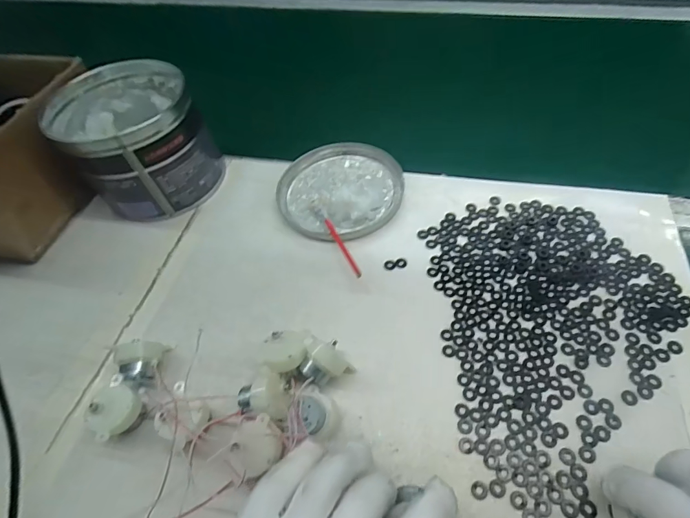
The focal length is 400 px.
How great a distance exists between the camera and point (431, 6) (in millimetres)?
706

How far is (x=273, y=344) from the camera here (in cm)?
30.9

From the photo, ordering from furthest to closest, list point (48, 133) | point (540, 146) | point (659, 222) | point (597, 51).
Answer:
point (540, 146), point (597, 51), point (48, 133), point (659, 222)

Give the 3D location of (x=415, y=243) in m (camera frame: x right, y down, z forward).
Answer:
(0.069, -0.015, 0.376)

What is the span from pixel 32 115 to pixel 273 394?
0.33 metres

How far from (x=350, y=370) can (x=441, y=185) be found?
210 millimetres

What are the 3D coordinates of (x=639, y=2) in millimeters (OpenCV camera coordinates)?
(498, -433, 628)

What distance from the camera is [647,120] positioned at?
0.75 metres

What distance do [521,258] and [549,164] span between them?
2.184 feet

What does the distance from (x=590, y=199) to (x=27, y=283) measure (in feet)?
1.80

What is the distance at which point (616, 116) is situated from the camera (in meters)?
0.79

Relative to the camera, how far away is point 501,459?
0.26 meters

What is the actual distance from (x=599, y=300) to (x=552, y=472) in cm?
14.5

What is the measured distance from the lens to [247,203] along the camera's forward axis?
0.43m

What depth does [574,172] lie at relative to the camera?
86.4 centimetres

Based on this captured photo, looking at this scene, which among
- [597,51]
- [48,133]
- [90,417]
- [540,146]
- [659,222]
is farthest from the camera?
[540,146]

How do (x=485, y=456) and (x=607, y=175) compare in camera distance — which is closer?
(x=485, y=456)

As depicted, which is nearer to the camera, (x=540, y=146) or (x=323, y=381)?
(x=323, y=381)

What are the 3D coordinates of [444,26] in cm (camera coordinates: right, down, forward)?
(22.2, -51.1, 86.3)

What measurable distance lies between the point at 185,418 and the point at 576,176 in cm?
91.2

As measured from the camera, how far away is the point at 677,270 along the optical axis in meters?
0.32

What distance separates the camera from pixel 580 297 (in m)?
0.32

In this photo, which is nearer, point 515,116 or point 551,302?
point 551,302
